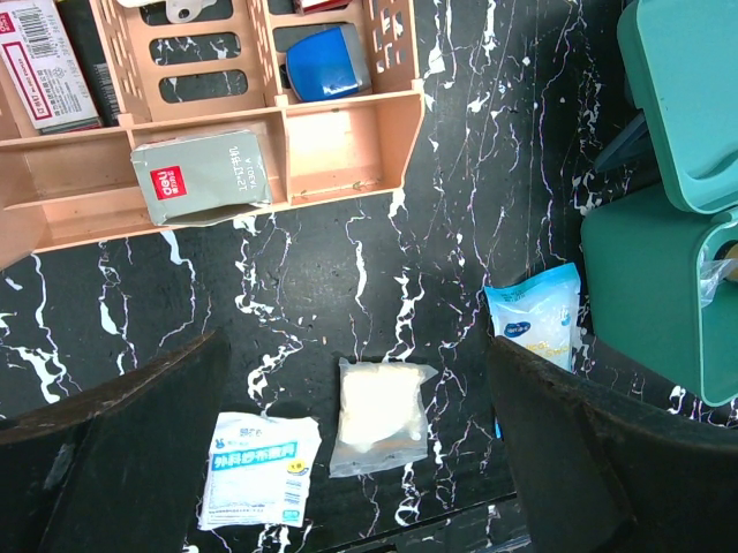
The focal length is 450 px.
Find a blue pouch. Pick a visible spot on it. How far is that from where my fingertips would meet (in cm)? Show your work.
Where the fingertips would meet: at (355, 337), depth ≈ 14.9 cm
Blue pouch: at (534, 311), depth ≈ 40.8 cm
Ahead = object depth - fingertip depth = 40.8 - 14.9 = 25.9 cm
Right of the fingertips ≈ 15.9 cm
Down from the fingertips ≈ 1.0 cm
Straight-line distance = √(ahead² + right² + down²) = √(25.9² + 15.9² + 1.0²) = 30.4 cm
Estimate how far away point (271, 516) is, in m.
0.402
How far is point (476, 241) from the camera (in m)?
0.402
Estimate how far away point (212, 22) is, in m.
0.297
